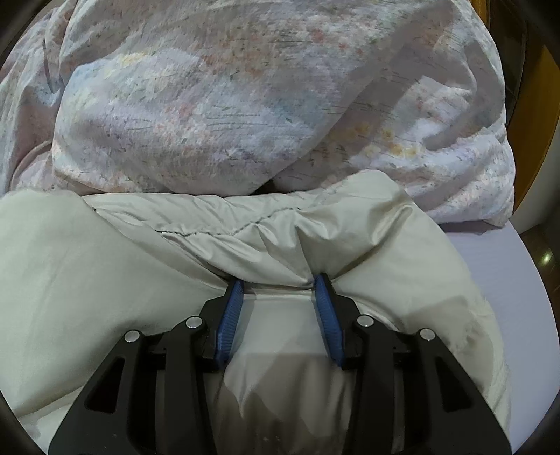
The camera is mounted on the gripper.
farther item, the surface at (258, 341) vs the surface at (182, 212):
surface at (182, 212)
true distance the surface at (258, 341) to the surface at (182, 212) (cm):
8.2
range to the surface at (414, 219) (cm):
10.8
